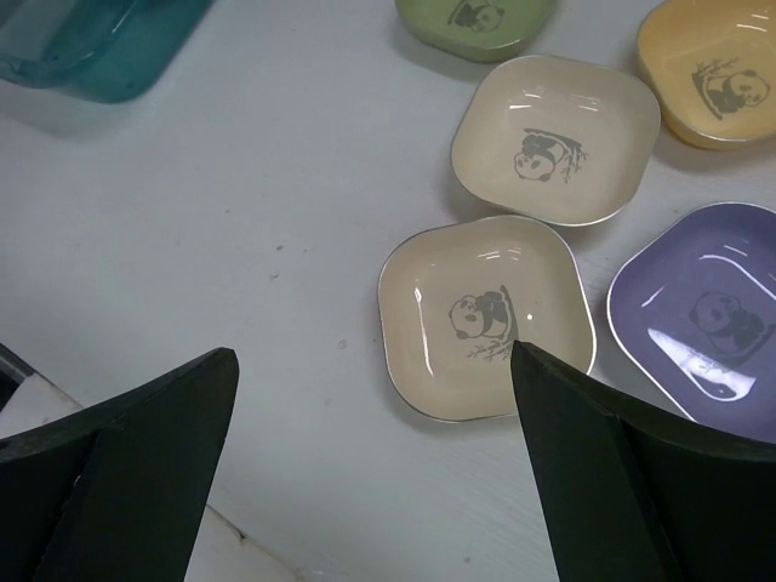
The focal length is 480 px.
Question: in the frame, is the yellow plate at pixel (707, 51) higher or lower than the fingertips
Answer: Higher

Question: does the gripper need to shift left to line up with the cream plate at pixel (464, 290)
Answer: No

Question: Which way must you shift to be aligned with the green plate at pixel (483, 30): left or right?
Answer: Right

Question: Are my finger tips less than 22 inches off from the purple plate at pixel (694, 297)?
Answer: Yes

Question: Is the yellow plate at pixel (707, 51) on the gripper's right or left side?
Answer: Right

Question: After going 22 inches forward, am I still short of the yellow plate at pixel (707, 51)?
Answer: No

